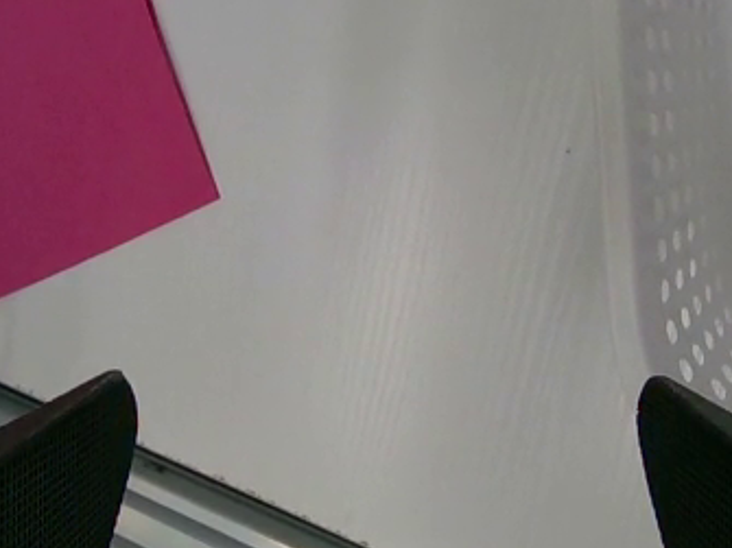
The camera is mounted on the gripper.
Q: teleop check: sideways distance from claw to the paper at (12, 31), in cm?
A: Approximately 19.3 cm left.
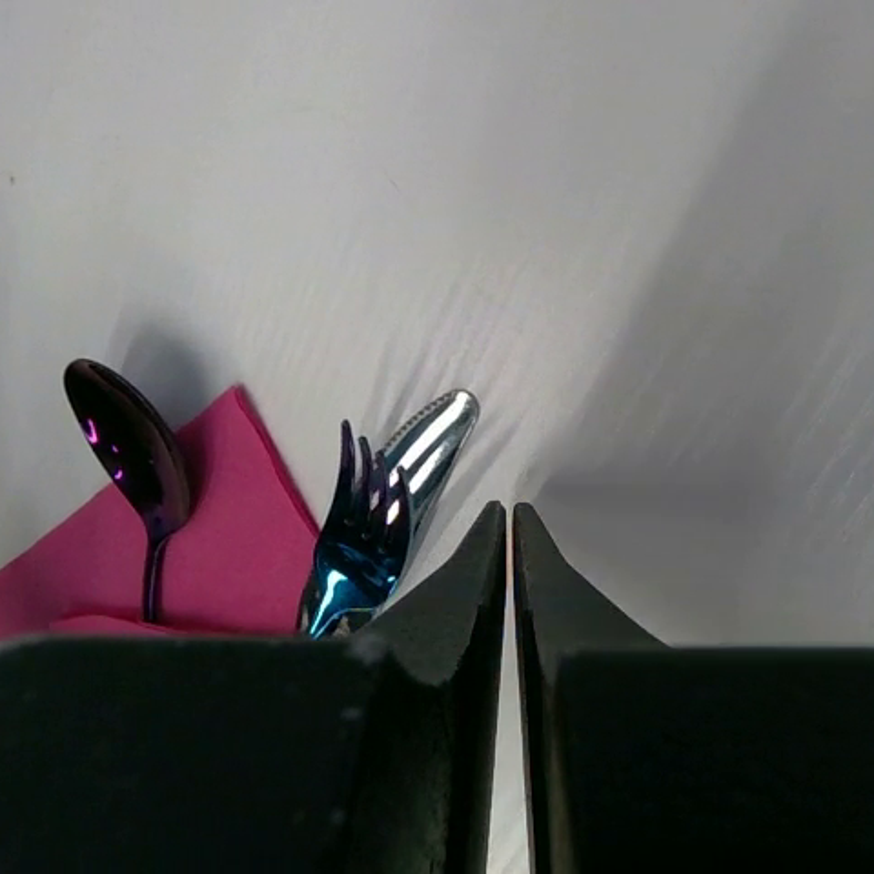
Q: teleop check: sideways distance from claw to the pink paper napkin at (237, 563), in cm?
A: Approximately 7.6 cm left.
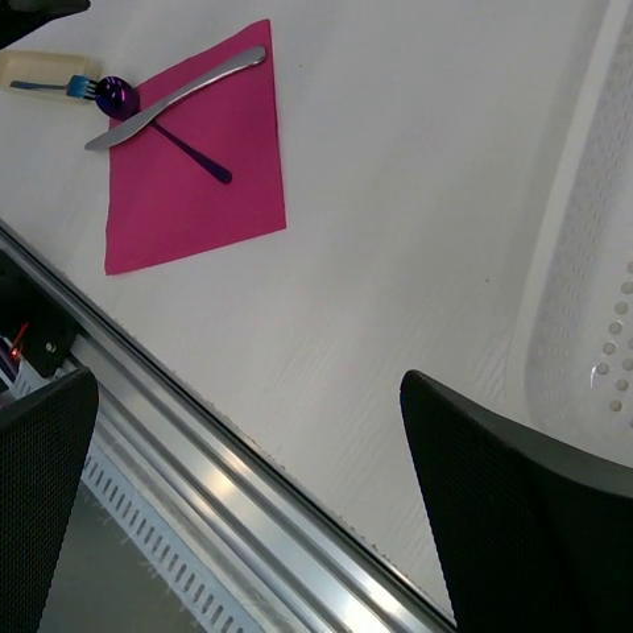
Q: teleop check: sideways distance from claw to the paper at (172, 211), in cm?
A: Approximately 7.7 cm left.
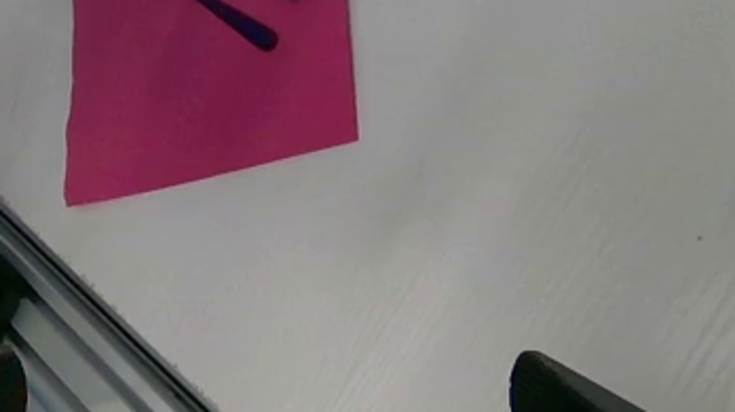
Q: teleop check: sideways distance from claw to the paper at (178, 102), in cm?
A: Approximately 5.5 cm left.
